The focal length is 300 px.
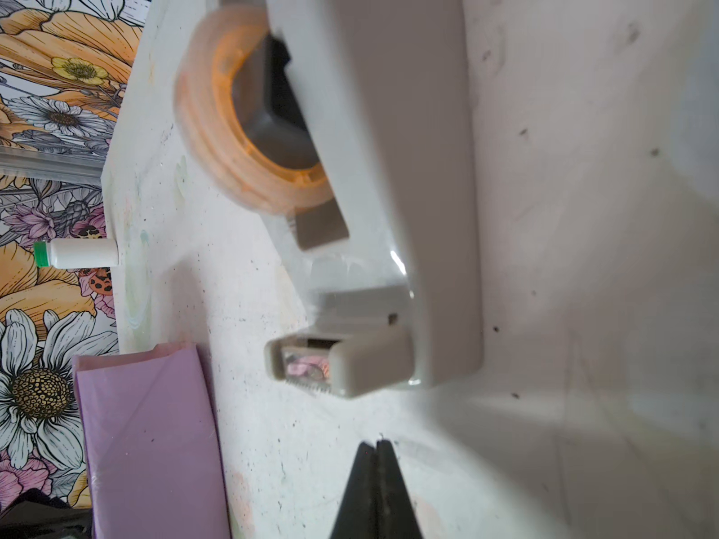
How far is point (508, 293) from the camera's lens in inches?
3.03

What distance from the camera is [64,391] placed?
2.236ft

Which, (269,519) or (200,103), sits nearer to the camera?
(200,103)

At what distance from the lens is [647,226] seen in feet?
0.19

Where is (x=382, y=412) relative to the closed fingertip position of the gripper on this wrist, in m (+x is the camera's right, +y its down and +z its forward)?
(0.005, -0.003, 0.024)

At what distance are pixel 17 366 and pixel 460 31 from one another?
0.95 metres

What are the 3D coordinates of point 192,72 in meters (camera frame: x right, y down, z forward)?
(-0.035, -0.039, 0.068)

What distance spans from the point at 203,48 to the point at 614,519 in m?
0.13

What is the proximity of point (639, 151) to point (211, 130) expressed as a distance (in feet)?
0.29

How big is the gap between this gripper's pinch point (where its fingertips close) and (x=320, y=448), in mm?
66

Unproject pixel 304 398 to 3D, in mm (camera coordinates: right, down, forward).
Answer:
(-28, 63, 155)

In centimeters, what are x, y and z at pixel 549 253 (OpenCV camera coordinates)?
(4.6, -0.4, 7.0)

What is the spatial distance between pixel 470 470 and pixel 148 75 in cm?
44.0

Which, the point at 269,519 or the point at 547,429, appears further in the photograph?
the point at 269,519

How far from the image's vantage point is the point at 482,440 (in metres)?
0.09

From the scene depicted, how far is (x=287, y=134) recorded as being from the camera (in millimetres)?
67

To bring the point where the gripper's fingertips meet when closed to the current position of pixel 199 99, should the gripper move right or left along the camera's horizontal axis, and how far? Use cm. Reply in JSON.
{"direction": "left", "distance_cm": 3.8}

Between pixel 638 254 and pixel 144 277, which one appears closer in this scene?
pixel 638 254

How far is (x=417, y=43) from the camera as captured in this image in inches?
2.71

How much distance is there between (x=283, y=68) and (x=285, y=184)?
22 millimetres

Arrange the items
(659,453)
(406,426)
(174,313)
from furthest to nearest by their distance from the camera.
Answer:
(174,313)
(406,426)
(659,453)

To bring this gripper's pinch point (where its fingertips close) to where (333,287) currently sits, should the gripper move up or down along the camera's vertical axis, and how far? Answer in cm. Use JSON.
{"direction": "up", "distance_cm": 5.0}

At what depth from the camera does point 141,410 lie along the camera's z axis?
0.22 metres

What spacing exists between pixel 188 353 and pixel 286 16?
24.3 cm

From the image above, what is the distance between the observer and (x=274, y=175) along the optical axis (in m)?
0.07

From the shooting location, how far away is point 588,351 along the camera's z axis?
0.07m

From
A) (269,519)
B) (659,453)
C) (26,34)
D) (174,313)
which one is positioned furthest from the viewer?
(26,34)
